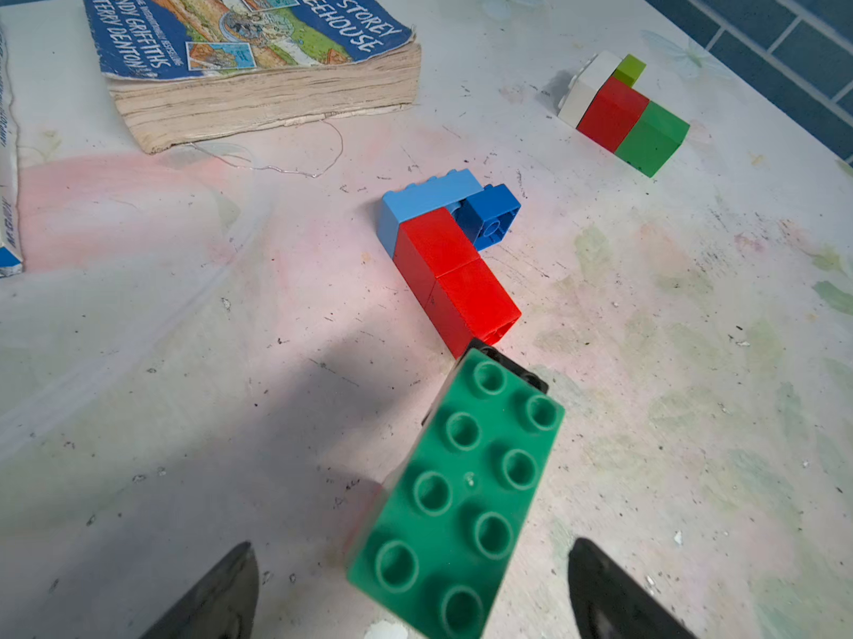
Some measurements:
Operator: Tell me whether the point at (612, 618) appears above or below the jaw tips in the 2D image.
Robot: below
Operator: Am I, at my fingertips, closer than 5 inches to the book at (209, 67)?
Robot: no
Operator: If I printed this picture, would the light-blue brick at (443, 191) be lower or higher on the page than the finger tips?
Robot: higher
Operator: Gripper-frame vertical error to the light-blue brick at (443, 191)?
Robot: up by 2.6 inches
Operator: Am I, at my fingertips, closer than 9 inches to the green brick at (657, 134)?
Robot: no
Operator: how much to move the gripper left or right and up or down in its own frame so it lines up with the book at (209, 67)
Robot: left by 4.8 inches, up by 5.0 inches
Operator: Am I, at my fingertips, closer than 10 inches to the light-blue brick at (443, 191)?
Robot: yes
